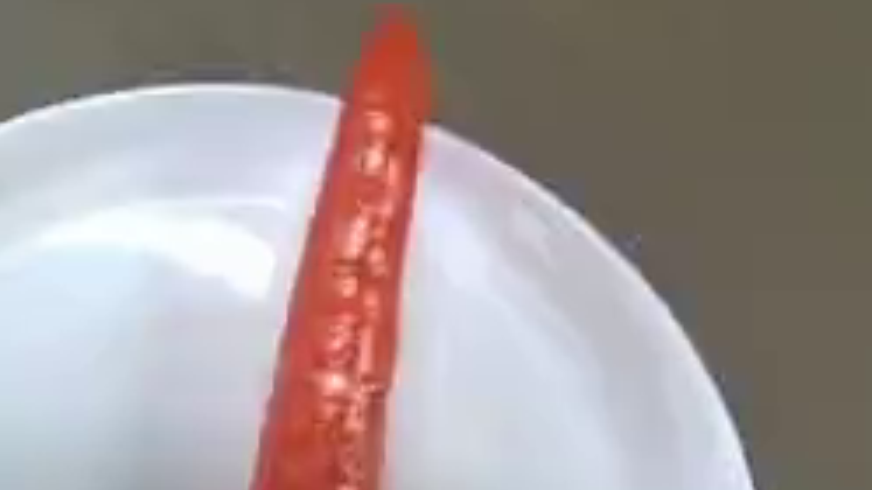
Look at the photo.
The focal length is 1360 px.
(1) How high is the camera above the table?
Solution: It's 234 millimetres up.
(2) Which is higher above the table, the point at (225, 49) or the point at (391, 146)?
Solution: It's the point at (391, 146).
